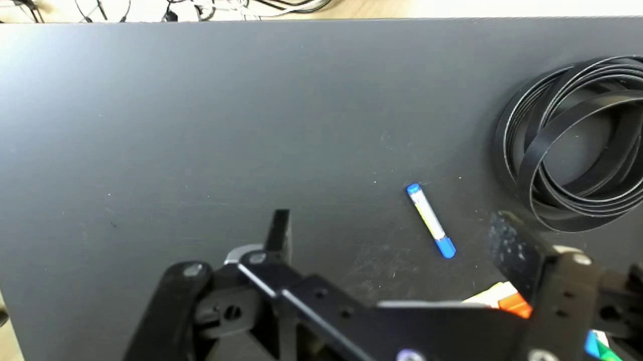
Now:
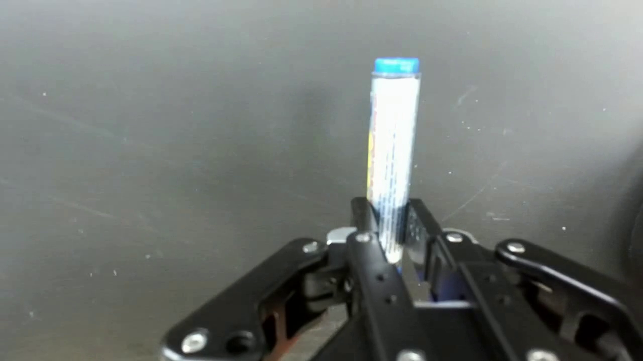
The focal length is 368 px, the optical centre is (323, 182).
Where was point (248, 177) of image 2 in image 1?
[301, 203]
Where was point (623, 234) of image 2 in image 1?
[492, 170]
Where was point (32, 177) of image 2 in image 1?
[210, 233]
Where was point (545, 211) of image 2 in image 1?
[446, 172]
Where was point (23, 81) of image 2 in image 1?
[199, 194]
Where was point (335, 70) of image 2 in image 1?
[323, 145]
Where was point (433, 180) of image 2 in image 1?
[385, 176]
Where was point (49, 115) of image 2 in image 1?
[211, 204]
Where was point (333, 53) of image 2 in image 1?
[319, 138]
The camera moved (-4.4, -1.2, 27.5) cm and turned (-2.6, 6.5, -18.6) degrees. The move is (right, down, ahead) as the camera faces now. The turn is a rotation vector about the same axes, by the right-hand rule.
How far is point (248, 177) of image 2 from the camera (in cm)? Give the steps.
Match in image 1: (301, 203)
Lens distortion: small
Corrected for the turn = (301, 203) rotated by (2.6, -6.5, 18.6) degrees = (256, 172)
Shift in x = 256 - 248 = 8 px, too small to triangulate
Depth by eye: about 24.9 cm
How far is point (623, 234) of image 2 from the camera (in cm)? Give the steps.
Match in image 1: (492, 170)
Lens distortion: small
Corrected for the turn = (492, 170) rotated by (2.6, -6.5, 18.6) degrees = (442, 200)
Shift in x = 442 - 623 = -181 px
Pixels from centre = 442 - 323 = 119 px
Depth = (focal length * move right - pixels from centre * move ahead) / shift = (368 * (-4.4) - 119 * 27.5) / (-181) = (-1619.2 - 3272.5) / (-181) = -4891.7 / (-181) = 27.0 cm
